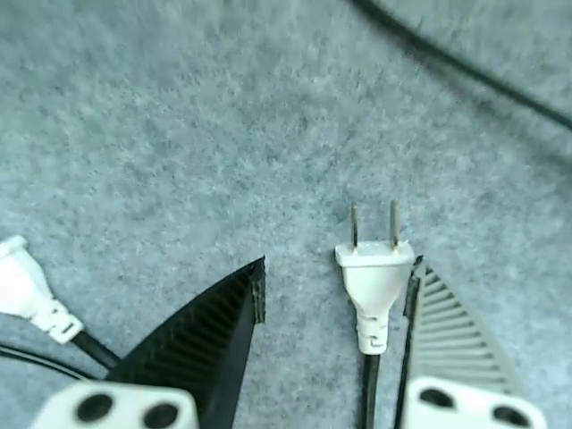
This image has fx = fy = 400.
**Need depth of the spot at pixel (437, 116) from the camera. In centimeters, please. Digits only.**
13.1

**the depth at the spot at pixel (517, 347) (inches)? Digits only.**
5.8

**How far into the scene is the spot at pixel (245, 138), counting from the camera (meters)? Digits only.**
0.133

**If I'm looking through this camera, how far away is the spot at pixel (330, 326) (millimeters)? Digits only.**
146

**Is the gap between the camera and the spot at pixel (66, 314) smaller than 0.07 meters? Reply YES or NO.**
NO

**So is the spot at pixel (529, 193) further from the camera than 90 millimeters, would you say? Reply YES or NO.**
YES

